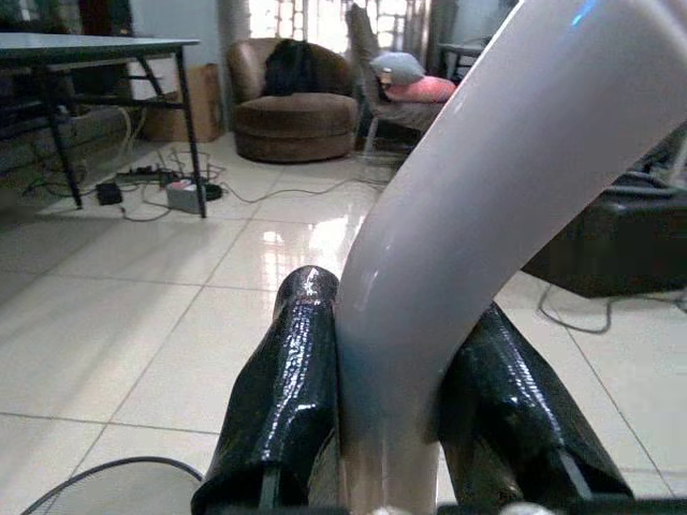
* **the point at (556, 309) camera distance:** 116.0 cm
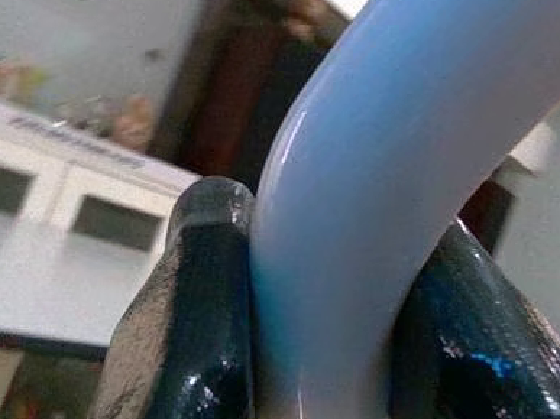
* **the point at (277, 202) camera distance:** 6.9 cm
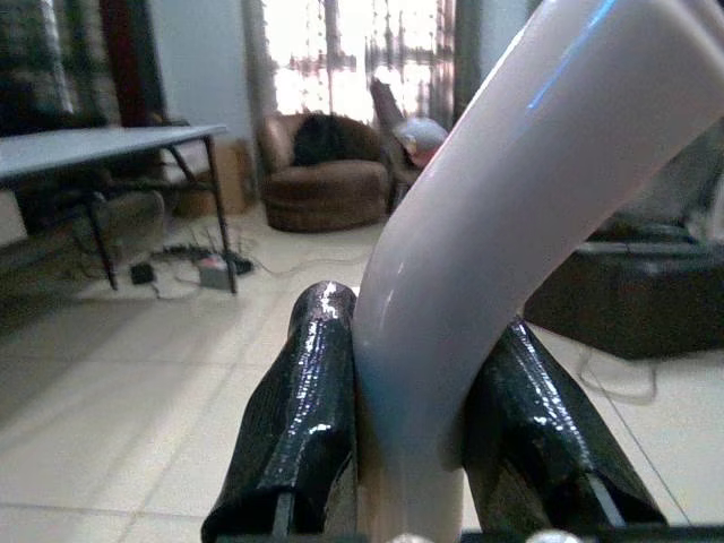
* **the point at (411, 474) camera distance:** 7.4 cm
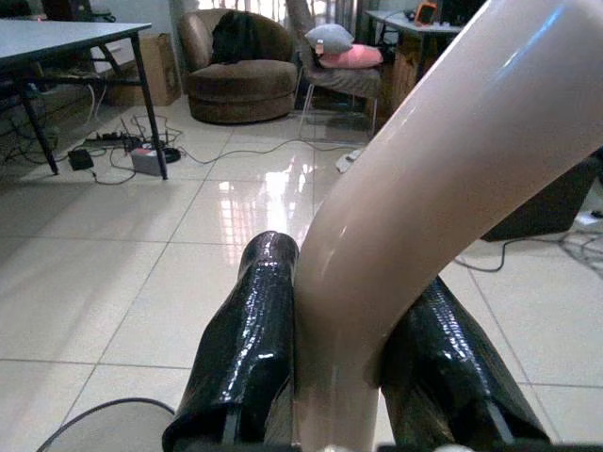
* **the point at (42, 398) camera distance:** 82.7 cm
